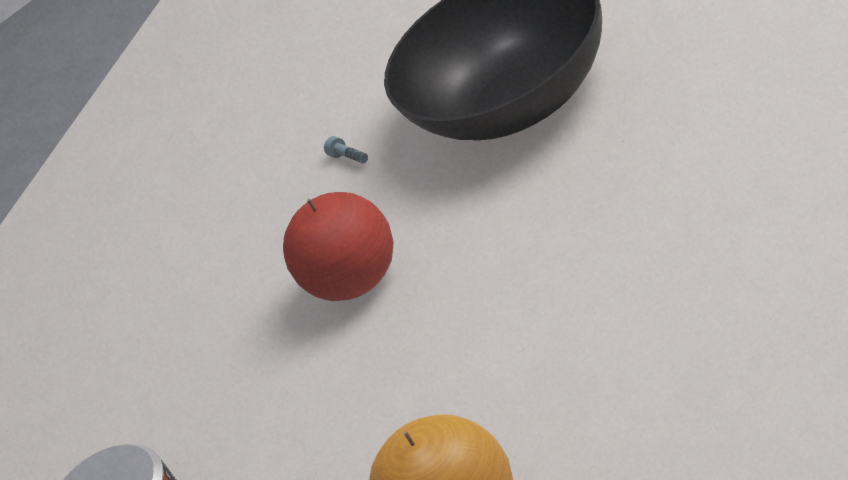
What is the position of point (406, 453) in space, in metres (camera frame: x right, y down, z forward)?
(-0.010, 0.118, 1.112)

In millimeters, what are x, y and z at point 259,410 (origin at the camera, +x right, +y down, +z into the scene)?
(-108, 112, 1317)

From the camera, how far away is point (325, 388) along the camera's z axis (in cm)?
130.4

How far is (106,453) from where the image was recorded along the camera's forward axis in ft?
4.251

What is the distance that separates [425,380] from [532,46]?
31.7cm

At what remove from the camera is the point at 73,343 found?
1.464 m

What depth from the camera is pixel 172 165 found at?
158.1 centimetres

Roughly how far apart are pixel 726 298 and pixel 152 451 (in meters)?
0.377

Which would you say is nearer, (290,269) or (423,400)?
(423,400)

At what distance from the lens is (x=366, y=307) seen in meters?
1.346

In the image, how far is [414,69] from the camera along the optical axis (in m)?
1.464

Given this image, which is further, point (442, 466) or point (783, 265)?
point (783, 265)

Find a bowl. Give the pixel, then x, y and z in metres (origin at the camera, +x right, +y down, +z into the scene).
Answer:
(492, 64), at (0.050, -0.129, 1.478)

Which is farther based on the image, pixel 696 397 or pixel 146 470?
pixel 146 470

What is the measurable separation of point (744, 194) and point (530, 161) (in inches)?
7.01

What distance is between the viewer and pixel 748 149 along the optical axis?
4.242 feet

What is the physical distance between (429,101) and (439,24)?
0.212 feet

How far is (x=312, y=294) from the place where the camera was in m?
1.342
